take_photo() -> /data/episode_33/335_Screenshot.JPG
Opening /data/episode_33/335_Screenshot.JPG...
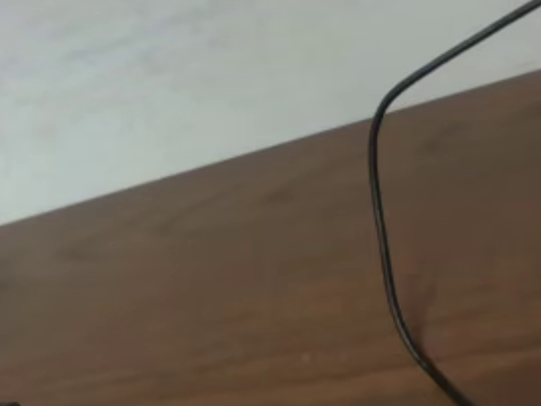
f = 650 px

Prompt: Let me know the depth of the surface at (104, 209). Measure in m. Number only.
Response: 0.656

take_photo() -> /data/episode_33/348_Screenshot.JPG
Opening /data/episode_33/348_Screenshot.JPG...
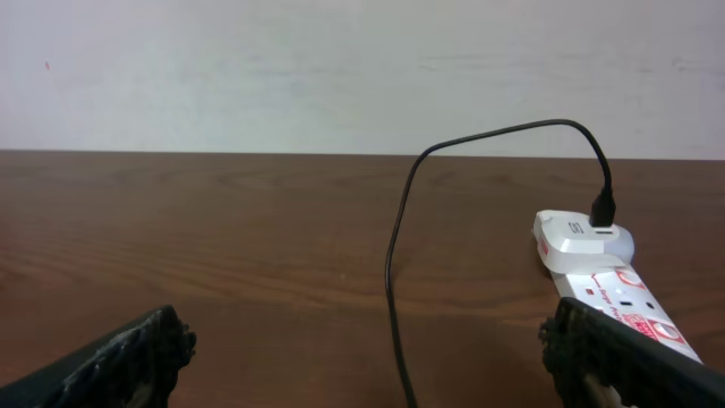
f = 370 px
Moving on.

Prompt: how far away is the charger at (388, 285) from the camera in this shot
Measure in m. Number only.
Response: 0.351

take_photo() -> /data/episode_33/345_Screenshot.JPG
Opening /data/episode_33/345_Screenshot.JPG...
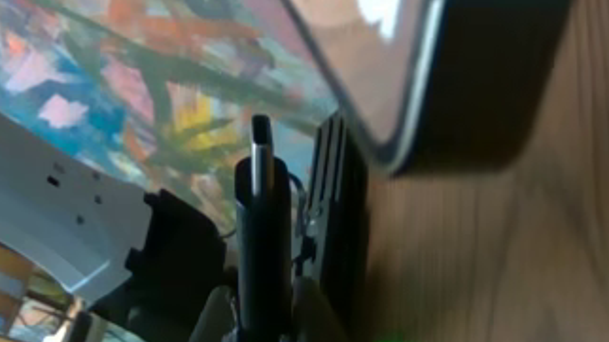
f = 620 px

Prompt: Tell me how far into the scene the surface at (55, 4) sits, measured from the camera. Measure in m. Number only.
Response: 1.024

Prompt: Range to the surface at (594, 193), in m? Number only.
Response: 0.292

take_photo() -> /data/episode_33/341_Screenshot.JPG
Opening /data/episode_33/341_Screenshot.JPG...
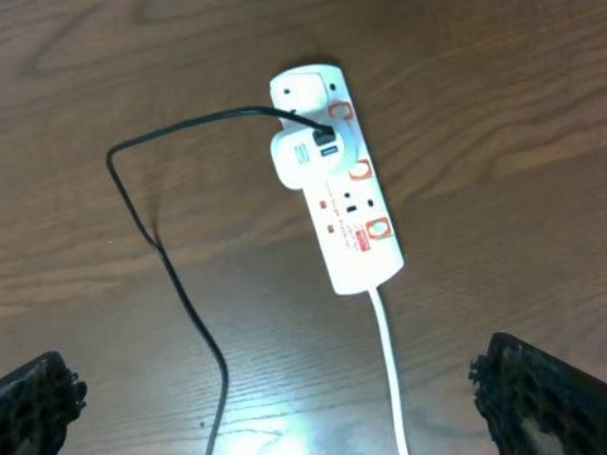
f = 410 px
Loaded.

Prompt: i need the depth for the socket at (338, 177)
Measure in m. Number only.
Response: 0.368

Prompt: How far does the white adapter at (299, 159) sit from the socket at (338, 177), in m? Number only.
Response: 0.048

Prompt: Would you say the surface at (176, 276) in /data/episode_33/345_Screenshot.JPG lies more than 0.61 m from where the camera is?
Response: No

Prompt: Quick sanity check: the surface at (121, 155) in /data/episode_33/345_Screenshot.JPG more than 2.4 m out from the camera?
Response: No

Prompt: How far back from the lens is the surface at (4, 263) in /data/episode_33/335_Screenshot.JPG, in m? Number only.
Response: 0.633

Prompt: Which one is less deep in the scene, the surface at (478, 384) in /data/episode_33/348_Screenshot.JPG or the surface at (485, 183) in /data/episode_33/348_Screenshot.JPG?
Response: surface at (478, 384) in /data/episode_33/348_Screenshot.JPG

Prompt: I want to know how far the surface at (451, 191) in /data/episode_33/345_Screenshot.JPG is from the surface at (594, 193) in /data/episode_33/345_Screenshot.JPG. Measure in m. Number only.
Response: 0.109

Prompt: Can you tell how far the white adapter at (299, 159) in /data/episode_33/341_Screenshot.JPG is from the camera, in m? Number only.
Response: 0.336

